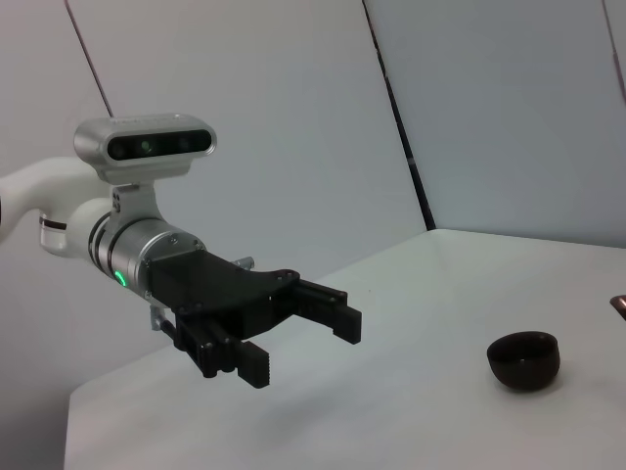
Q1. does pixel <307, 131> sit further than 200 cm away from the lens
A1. nope

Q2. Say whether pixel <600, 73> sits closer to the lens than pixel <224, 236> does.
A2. yep

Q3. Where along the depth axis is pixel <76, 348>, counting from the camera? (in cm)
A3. 78.2 cm from the camera.

